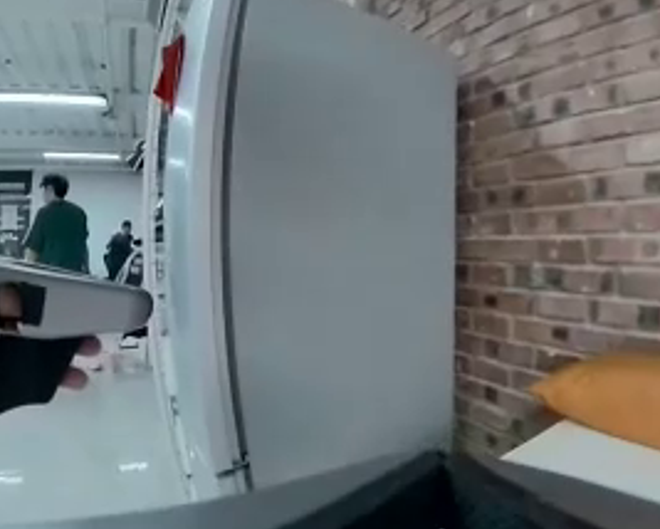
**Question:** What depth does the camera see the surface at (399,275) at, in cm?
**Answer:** About 74.2cm from the camera.

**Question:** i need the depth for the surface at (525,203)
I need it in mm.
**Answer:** It's about 706mm away.

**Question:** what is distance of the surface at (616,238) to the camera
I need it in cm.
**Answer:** I'd estimate 52.6cm.

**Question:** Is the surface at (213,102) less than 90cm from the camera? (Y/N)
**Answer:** Y

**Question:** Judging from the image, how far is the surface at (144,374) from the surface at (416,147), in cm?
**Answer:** Just about 334.4cm.

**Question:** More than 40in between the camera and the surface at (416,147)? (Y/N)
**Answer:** N

